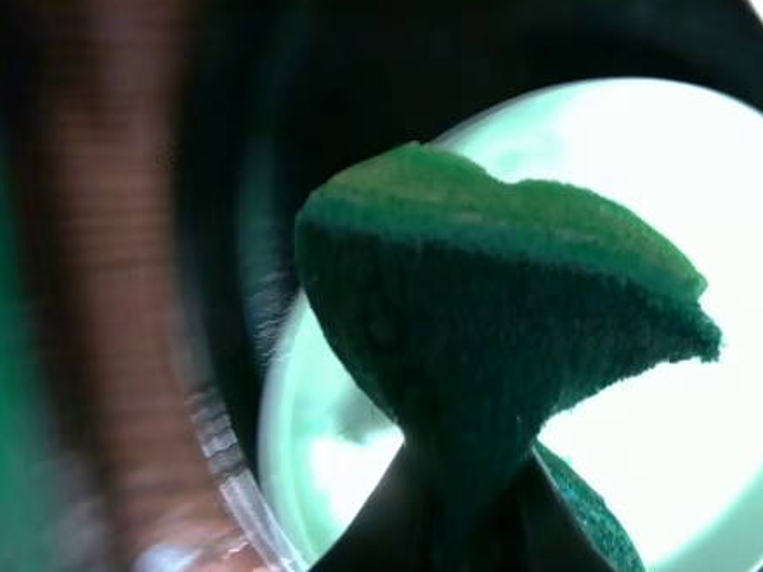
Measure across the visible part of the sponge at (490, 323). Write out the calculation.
Actual span ≈ 4.6 cm
Edge pixels: (361, 163), (560, 410)
Span in the image = sqrt((560 - 361)^2 + (410 - 163)^2) = 317 px
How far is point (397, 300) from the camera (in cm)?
7.4
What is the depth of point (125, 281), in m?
0.137
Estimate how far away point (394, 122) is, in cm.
14.6
